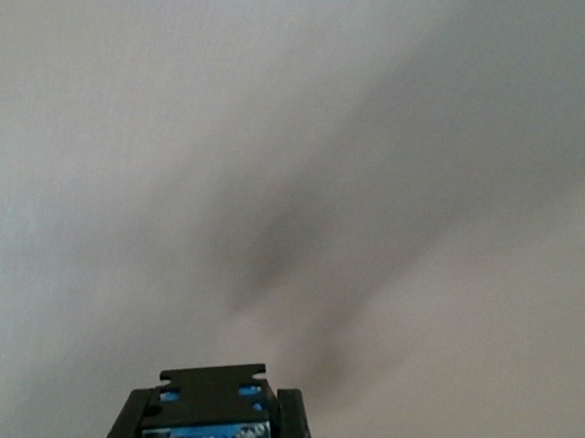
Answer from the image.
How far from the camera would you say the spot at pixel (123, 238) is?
~20.1 centimetres
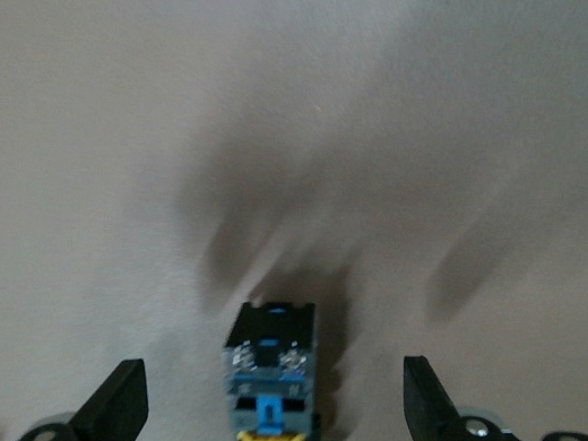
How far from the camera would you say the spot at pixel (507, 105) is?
~14.5 centimetres
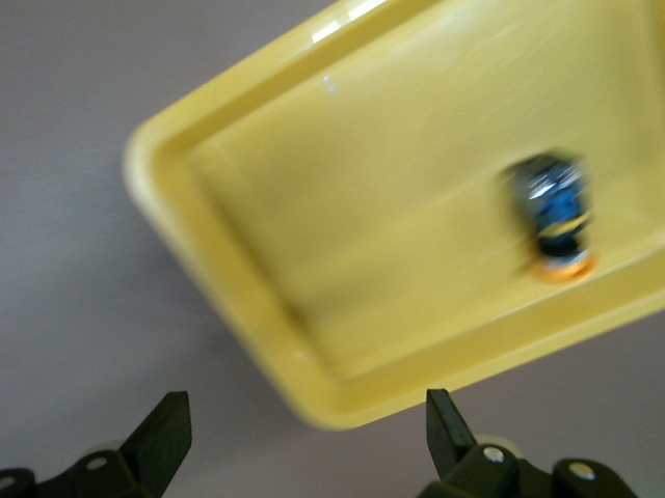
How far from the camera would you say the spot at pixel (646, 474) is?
~37.0 centimetres
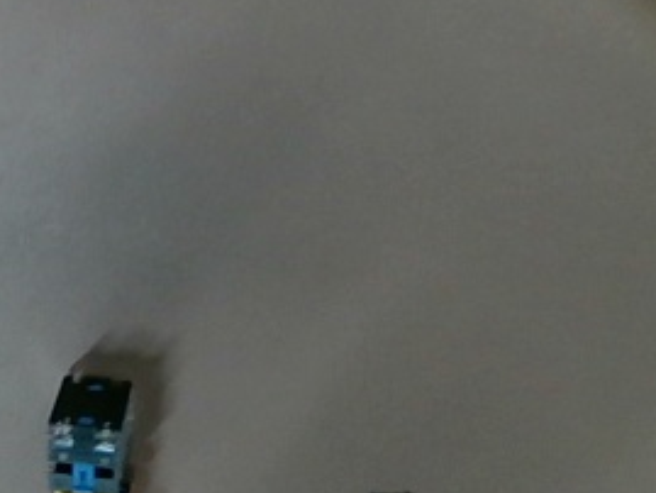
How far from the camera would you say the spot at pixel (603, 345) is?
~38.7 centimetres
